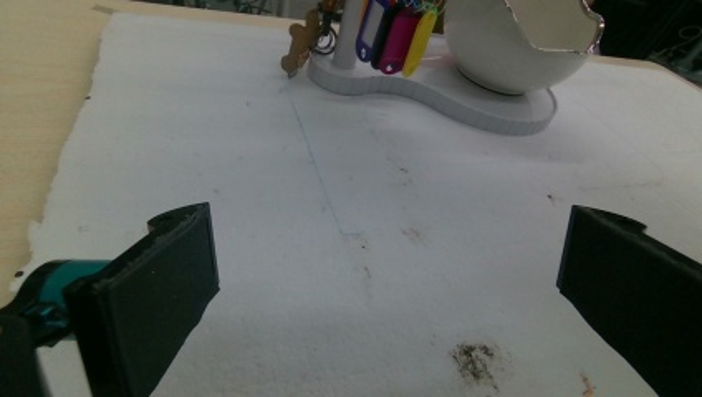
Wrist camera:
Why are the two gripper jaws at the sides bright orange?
They aren't orange; the gripper jaws are black.
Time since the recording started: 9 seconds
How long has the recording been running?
9 seconds
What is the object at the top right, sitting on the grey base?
It is a white bowl with a jagged, shiny rim.
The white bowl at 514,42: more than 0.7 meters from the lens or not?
nope
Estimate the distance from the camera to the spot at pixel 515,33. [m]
0.28 meters
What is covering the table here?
A white sheet with some smudges and stains covers the light wooden table.
